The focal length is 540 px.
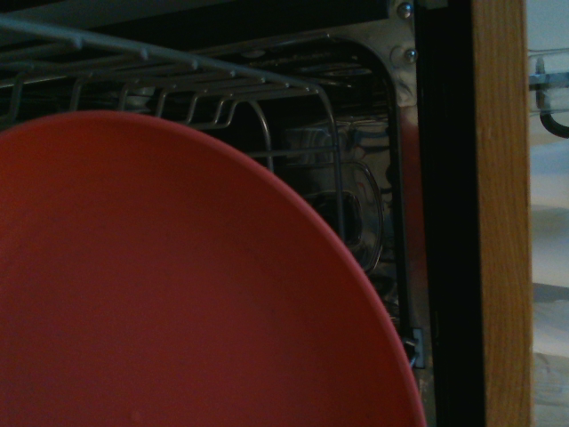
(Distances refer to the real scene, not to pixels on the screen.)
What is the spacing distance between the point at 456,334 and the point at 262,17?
0.240 metres

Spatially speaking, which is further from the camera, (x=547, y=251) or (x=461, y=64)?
(x=547, y=251)

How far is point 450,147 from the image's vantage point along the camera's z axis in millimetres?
321

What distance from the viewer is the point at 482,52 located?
0.297 m

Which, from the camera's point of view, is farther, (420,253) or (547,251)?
(547,251)

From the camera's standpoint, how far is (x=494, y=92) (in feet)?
0.981

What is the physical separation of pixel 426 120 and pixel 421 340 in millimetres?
143

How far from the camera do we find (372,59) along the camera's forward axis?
1.096 ft

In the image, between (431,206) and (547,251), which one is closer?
(431,206)

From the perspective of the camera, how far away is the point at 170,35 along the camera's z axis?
1.263 ft

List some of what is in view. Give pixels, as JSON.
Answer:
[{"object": "plate", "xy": [179, 284]}, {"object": "rack wires", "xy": [222, 99]}]

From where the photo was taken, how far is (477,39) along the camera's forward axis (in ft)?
0.974

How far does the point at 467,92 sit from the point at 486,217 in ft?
0.238

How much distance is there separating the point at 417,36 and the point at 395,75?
2.5cm

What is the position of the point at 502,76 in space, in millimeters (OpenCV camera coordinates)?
(118, -71, 295)

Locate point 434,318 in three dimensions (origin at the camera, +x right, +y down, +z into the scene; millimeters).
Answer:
(96, 71, 350)

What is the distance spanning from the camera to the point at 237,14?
36.0 centimetres

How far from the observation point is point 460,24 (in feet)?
0.994
